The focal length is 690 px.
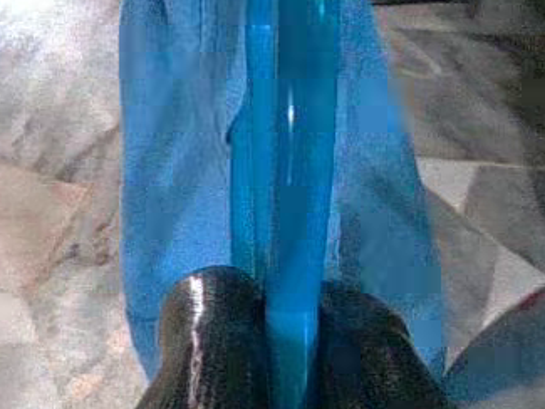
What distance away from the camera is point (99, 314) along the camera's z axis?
3.001 ft

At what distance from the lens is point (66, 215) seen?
1007 mm

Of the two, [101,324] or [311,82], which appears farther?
[101,324]

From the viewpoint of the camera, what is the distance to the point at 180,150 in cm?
17.2

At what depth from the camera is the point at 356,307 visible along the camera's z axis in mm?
79

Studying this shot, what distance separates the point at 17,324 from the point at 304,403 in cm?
90.7

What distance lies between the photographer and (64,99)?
1148 mm

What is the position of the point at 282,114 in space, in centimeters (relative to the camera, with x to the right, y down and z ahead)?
(0.1, -1.0, 7.6)

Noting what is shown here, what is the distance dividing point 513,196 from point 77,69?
749 millimetres

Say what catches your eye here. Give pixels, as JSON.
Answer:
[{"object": "blue hanger", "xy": [290, 116]}]

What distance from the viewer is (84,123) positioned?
3.673 feet

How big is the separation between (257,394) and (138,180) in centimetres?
12.1

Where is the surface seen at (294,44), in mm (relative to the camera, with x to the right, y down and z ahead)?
(2, -18, 77)

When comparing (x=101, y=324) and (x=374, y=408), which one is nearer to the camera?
(x=374, y=408)

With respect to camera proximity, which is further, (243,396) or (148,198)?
(148,198)

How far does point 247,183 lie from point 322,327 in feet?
0.224

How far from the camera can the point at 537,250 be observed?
38.73 inches

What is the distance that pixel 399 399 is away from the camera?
66 mm
